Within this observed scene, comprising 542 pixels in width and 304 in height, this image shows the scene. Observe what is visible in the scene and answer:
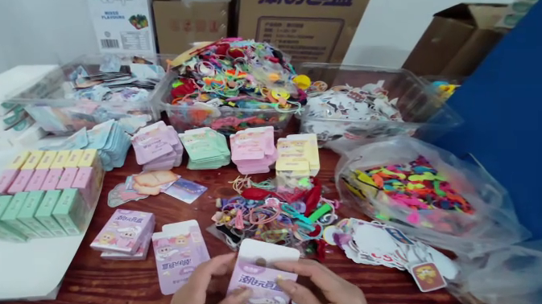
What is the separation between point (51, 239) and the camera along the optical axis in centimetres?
33.1

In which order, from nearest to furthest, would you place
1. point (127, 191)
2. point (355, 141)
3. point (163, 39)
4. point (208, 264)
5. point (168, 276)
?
point (208, 264), point (168, 276), point (127, 191), point (355, 141), point (163, 39)

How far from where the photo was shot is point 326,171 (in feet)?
2.079

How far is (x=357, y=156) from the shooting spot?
525 mm

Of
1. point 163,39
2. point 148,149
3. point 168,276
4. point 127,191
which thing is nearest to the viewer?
point 168,276

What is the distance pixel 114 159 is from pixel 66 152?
99mm

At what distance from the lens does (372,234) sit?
448 mm

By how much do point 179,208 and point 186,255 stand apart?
0.410 feet

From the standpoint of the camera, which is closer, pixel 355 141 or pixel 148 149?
pixel 148 149

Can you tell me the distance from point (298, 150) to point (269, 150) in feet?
0.255

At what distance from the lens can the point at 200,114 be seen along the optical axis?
60.5 centimetres

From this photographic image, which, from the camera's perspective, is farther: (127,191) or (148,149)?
(148,149)

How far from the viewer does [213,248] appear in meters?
0.380

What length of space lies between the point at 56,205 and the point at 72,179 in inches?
2.82

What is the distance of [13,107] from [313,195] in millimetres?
722

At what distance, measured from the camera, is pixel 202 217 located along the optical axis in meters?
0.435

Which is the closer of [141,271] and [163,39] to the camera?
[141,271]

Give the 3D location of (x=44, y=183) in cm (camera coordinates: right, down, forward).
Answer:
(-37.3, 6.2, 34.8)

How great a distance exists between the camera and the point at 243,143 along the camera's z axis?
21.66 inches

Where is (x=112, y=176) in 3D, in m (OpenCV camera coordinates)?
(-0.346, 0.065, 0.496)

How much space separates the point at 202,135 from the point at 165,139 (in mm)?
87

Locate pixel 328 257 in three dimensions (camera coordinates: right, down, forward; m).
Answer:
(0.094, 0.224, 0.399)

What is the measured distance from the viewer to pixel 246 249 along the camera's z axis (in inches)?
10.41
